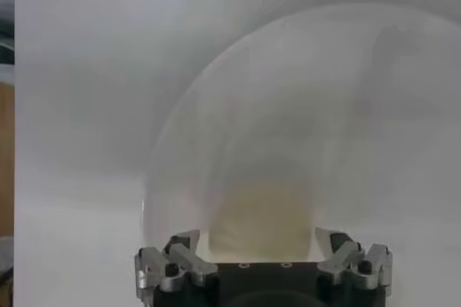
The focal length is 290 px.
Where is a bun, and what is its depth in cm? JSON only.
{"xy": [261, 222], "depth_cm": 25.5}
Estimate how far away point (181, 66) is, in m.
0.226
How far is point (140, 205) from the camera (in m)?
0.240
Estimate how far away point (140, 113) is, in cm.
23.1
